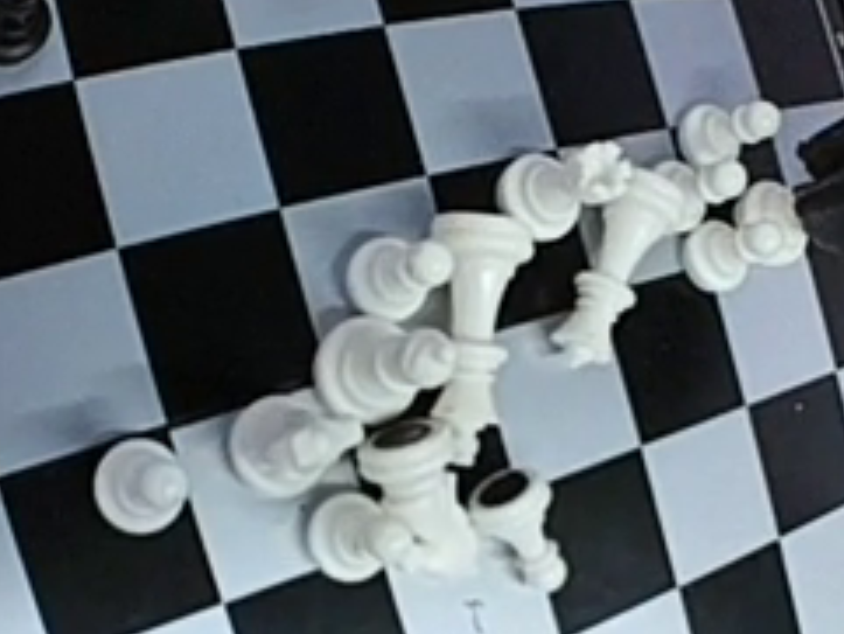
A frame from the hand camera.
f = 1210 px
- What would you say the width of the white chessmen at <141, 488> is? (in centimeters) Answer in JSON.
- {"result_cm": 1.6}
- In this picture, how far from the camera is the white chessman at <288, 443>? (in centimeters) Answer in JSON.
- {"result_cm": 18.6}
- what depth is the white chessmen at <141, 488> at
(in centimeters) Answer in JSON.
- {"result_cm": 19.1}
